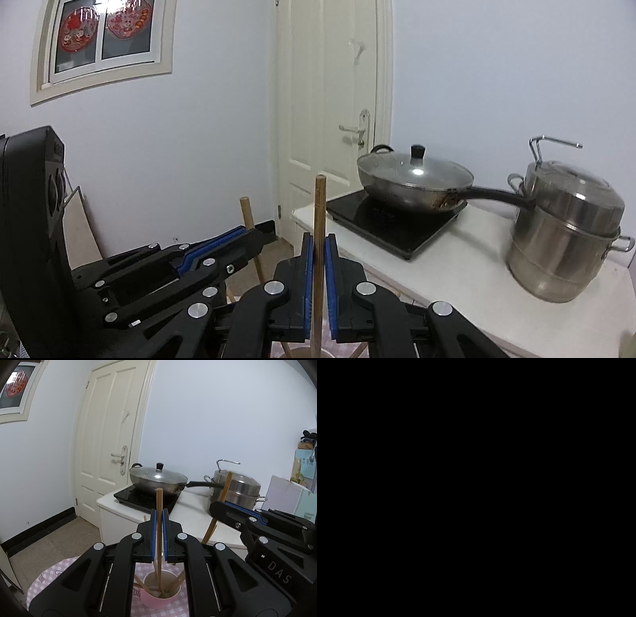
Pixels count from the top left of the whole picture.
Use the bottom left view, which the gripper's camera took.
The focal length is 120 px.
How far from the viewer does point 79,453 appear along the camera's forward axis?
3.865 ft

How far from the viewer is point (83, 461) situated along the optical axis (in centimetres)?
118.0

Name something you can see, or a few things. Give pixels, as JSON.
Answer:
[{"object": "table", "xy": [49, 575]}, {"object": "pink cup", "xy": [161, 596]}]

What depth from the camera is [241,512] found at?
0.085m

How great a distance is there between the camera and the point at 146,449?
925 millimetres

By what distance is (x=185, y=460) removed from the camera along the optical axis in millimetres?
851

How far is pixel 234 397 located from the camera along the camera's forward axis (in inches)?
24.28

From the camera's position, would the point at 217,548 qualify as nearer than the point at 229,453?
Yes

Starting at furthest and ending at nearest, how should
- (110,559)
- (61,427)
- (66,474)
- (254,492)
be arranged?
(66,474), (61,427), (254,492), (110,559)

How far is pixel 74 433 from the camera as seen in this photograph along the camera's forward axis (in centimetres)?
113.1

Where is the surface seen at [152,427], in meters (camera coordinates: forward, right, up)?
(0.869, -0.052, 0.415)

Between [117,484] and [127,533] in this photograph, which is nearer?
[127,533]

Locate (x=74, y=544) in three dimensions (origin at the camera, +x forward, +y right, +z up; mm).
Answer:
(962, -921, -676)

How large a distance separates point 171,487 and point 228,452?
0.524 metres

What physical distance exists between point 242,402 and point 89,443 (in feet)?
4.759

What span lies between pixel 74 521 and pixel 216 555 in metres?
1.790

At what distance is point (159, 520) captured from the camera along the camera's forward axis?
11.7 cm

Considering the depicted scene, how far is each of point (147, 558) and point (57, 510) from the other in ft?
5.726
